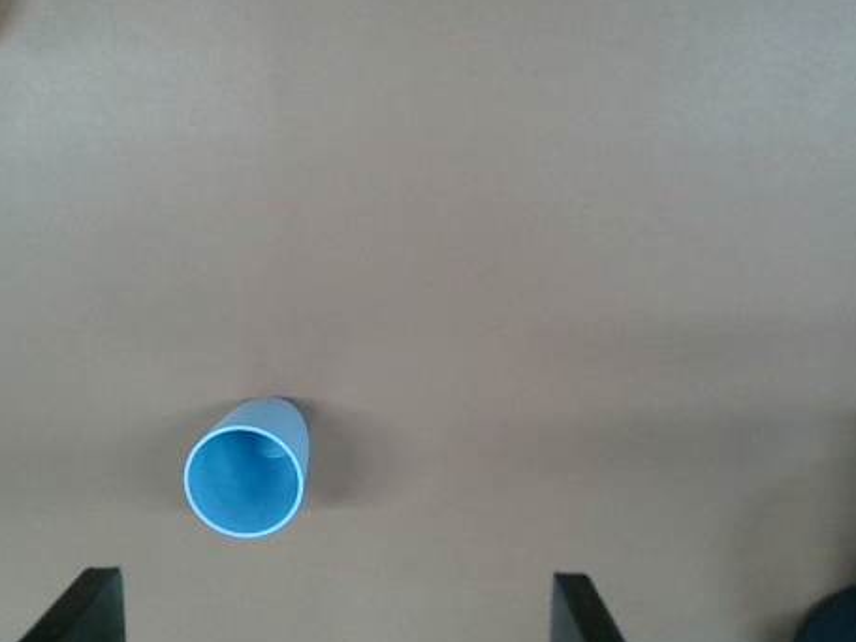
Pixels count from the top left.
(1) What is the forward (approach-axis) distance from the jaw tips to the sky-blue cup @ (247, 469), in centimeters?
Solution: 37.3 centimeters ahead.
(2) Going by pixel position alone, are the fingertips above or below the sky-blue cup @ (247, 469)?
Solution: The fingertips appear below the sky-blue cup @ (247, 469) in the image.
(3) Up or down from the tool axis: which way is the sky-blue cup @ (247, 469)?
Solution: It's down.
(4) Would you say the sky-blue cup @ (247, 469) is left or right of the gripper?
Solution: Looks like left.
